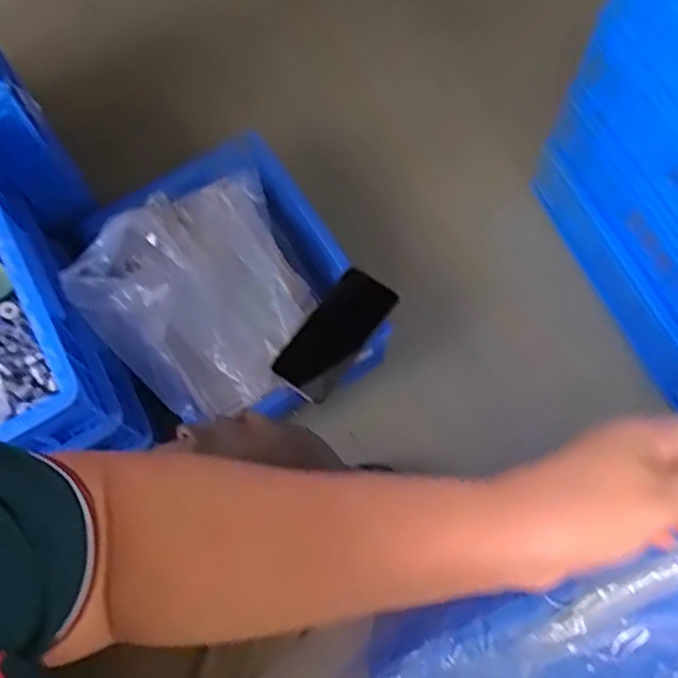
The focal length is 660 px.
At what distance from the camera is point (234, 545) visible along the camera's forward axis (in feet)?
0.99

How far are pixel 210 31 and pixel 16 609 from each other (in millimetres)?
1218

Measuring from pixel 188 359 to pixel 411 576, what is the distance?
0.46m

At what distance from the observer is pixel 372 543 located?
0.976ft

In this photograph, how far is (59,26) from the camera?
1.07 metres

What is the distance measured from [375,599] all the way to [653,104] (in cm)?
58.1

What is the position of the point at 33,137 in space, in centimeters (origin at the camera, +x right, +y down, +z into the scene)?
(-33.7, -22.2, 72.6)

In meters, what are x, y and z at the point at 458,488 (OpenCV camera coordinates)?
(0.053, 0.067, 0.297)

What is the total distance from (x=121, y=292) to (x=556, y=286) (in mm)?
726

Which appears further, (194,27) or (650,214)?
(194,27)

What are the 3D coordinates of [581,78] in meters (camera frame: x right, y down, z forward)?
(0.267, -0.287, 0.727)

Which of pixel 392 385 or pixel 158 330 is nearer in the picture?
pixel 158 330

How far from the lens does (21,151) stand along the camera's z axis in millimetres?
736

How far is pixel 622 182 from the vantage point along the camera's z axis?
74.9cm

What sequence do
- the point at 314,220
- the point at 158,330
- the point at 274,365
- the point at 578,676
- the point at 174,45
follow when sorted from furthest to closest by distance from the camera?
1. the point at 174,45
2. the point at 314,220
3. the point at 274,365
4. the point at 158,330
5. the point at 578,676

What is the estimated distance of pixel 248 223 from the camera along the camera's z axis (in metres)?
0.81

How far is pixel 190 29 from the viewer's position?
122.6 centimetres

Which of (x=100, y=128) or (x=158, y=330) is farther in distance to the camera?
(x=100, y=128)

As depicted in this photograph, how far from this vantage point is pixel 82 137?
1221 mm

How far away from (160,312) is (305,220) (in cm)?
26.5

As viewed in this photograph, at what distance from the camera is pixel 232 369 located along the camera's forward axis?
751 mm

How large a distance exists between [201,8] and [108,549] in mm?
1165

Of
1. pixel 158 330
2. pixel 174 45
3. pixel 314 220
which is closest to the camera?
pixel 158 330
